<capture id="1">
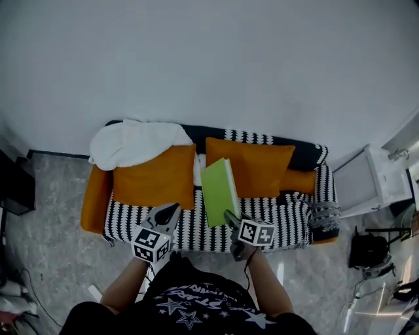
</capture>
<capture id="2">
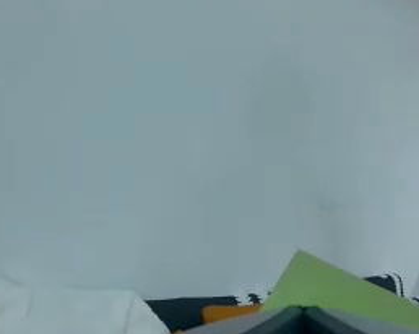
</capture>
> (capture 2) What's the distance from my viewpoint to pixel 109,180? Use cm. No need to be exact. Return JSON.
{"result_cm": 56}
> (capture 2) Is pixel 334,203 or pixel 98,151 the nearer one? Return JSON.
{"result": "pixel 98,151"}
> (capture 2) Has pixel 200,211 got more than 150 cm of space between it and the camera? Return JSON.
{"result": false}
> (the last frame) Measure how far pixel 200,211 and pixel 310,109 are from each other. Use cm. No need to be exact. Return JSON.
{"result_cm": 45}
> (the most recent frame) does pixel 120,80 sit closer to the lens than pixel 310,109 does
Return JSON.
{"result": true}
